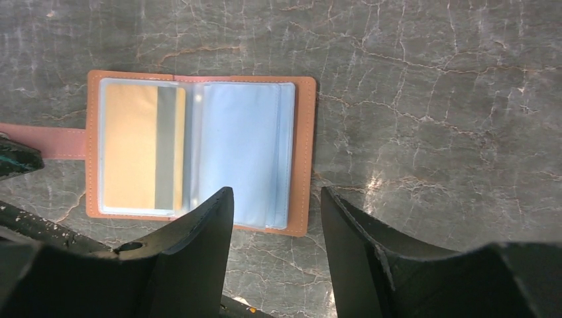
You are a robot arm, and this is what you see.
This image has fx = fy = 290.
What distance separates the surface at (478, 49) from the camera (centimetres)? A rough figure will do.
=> 17 centimetres
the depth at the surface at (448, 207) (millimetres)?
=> 178 millimetres
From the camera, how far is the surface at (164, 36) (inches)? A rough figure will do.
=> 8 inches
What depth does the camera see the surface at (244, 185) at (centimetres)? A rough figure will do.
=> 20 centimetres
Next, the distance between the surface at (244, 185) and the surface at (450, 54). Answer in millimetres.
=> 154 millimetres
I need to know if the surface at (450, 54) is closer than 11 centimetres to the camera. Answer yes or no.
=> no
